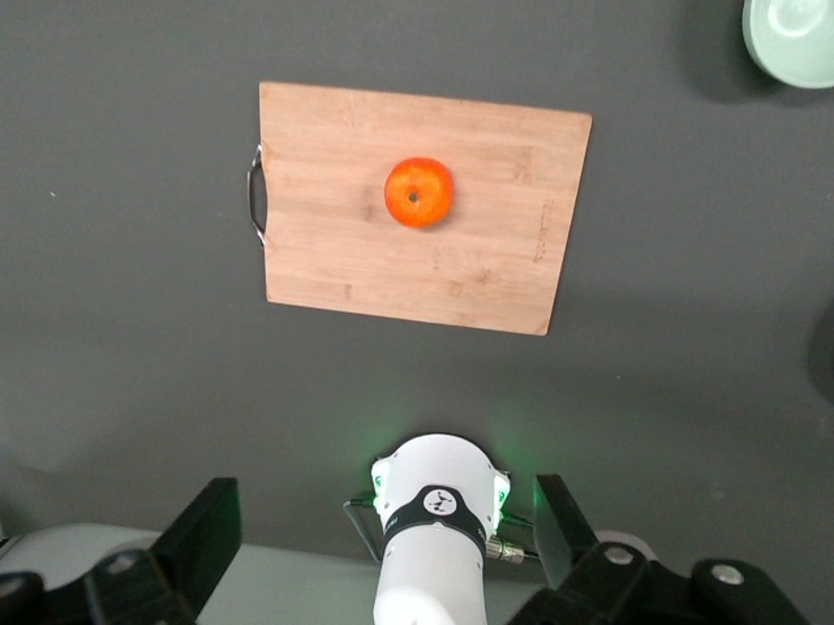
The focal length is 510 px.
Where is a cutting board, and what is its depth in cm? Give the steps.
Pixel: (482, 267)
Edges: (267, 190), (570, 225)
Apparent span = √((570 − 267)² + (225 − 190)²) = 305 px
Actual span ≈ 32.4 cm
Distance = focal length × actual span ÷ apparent span = 510 × 32.4 ÷ 305 = 54.2 cm
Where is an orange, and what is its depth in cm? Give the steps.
Pixel: (418, 185)
Edges: (418, 158), (418, 227)
Apparent span = 227 − 158 = 69 px
Actual span ≈ 6.6 cm
Distance = focal length × actual span ÷ apparent span = 510 × 6.6 ÷ 69 = 48.8 cm
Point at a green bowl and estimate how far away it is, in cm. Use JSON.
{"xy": [789, 33], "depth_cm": 44.4}
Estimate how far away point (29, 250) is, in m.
0.605
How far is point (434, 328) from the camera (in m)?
0.599
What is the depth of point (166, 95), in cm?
52.1
